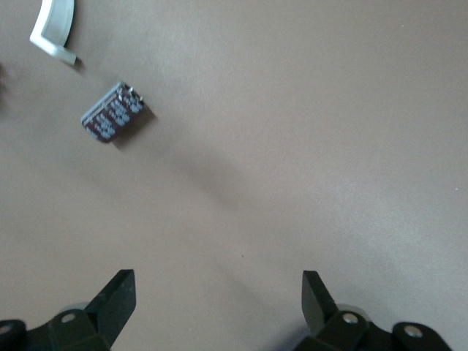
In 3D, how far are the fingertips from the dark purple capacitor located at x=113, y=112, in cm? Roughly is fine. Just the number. 15
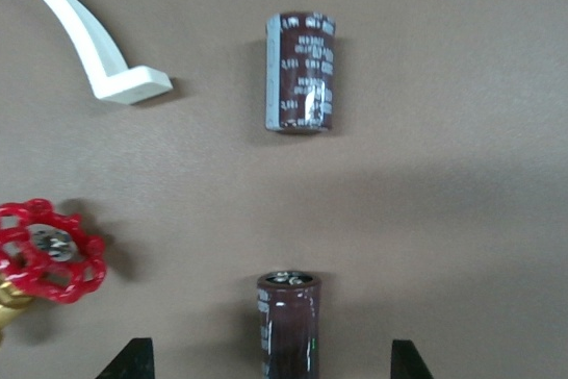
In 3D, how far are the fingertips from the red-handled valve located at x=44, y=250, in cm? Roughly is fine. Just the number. 10
